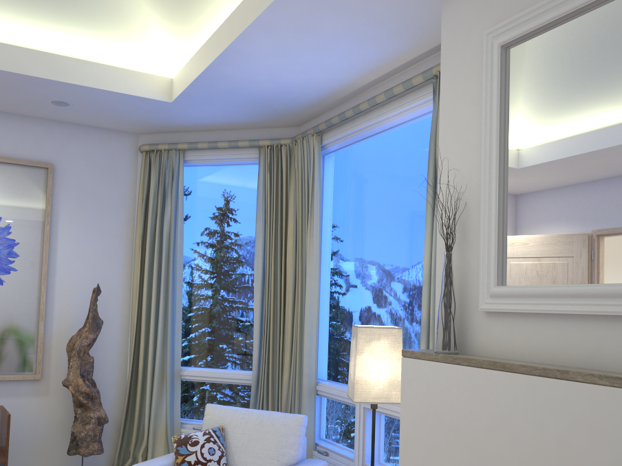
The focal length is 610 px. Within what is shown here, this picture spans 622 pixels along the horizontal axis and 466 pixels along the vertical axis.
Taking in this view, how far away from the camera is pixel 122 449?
4.17m

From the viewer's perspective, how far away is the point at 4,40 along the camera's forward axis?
3.47 m

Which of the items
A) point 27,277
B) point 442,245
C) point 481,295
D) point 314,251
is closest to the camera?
point 481,295

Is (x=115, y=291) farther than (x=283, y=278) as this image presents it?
Yes

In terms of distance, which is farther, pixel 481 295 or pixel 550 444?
pixel 481 295

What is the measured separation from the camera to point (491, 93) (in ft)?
6.74

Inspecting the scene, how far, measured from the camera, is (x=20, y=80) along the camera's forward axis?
11.4 ft

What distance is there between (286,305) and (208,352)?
0.73 meters

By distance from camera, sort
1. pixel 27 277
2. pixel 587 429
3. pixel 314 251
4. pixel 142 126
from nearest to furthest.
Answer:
1. pixel 587 429
2. pixel 314 251
3. pixel 27 277
4. pixel 142 126

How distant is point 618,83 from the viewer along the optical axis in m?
1.67

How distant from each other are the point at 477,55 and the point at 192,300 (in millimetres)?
2800

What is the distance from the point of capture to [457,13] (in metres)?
2.28

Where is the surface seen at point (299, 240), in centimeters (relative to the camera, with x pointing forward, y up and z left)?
(392, -5, 7)

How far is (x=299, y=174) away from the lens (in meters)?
3.96

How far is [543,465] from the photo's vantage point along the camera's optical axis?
1625 mm

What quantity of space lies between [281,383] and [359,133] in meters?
1.67

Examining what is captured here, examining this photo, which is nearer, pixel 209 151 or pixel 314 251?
pixel 314 251

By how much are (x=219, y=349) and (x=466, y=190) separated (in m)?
2.58

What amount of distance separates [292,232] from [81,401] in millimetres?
1759

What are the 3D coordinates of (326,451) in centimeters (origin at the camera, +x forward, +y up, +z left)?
(353, -129, -9)

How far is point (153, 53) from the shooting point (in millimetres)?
3761

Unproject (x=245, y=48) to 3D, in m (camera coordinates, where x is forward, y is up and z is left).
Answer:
(2.97, 0.88, 0.31)

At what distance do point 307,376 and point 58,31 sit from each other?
2466mm
